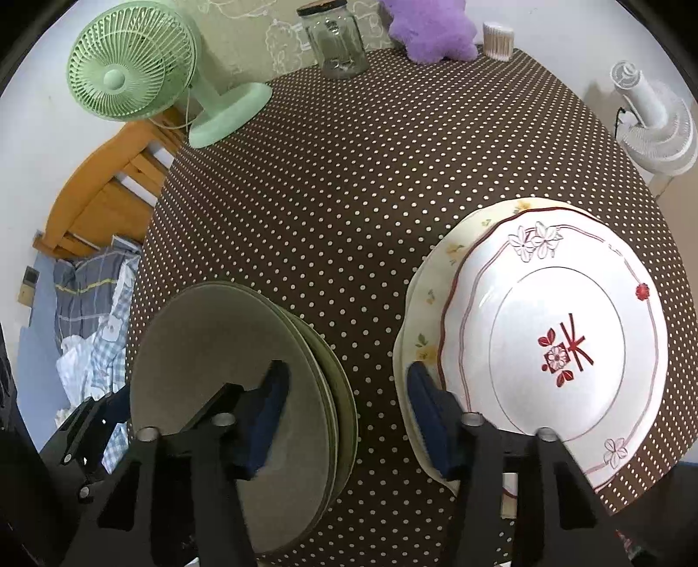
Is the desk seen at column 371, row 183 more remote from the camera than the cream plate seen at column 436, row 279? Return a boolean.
true

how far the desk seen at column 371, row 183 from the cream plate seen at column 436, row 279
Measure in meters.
about 0.128 m

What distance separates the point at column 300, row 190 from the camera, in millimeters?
about 248 mm

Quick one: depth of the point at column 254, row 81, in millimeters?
about 376 mm

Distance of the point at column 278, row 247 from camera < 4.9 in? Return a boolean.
false

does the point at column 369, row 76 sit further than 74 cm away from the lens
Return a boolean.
false

